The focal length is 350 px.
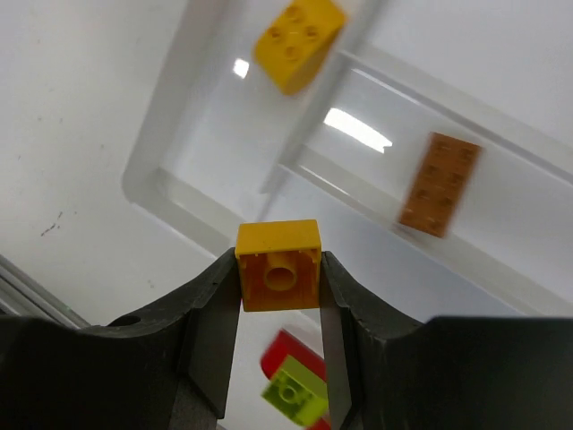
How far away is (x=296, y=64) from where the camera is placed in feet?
0.711

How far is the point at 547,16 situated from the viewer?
0.206 meters

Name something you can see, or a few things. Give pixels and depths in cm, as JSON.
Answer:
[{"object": "tray", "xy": [155, 183], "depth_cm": 29.7}, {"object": "yellow brick", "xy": [279, 266], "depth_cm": 12.8}]

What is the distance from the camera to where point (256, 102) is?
0.267 m

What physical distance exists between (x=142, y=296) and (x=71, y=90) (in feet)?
0.657

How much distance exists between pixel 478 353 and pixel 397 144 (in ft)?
0.734

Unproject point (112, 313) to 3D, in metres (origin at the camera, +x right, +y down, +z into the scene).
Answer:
(-0.180, 0.099, 0.345)

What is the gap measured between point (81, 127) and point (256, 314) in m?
0.233

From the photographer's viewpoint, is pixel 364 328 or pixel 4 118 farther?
pixel 4 118

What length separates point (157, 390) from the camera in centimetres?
6.0

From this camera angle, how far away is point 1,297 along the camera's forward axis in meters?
0.386

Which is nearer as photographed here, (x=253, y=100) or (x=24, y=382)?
(x=24, y=382)

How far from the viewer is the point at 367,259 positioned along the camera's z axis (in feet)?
0.850

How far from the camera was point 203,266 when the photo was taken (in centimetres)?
30.5

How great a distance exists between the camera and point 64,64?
31.4cm

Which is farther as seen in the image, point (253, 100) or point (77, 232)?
point (77, 232)

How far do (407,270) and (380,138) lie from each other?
0.096 meters

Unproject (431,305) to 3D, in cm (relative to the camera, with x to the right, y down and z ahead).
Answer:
(9.9, 6.6, 25.1)
